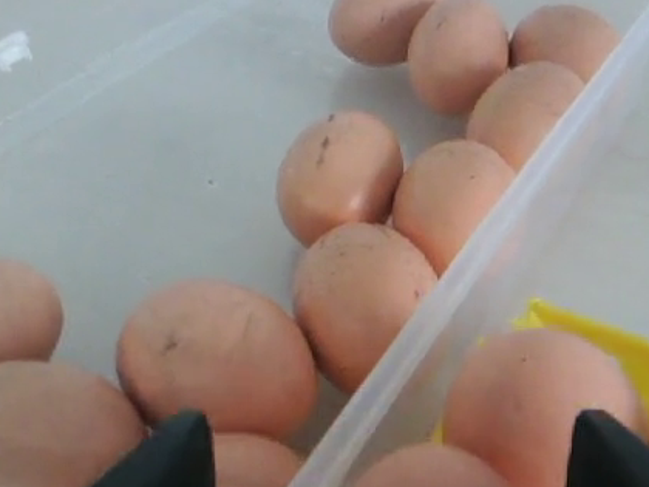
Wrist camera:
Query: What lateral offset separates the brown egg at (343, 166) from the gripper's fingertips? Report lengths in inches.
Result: Left 0.6 in.
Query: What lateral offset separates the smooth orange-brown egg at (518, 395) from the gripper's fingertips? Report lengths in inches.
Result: Right 1.0 in.
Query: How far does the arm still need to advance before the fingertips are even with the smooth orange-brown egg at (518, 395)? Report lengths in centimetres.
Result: 2.9 cm.
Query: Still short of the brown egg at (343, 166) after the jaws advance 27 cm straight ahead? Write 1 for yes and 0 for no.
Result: 0
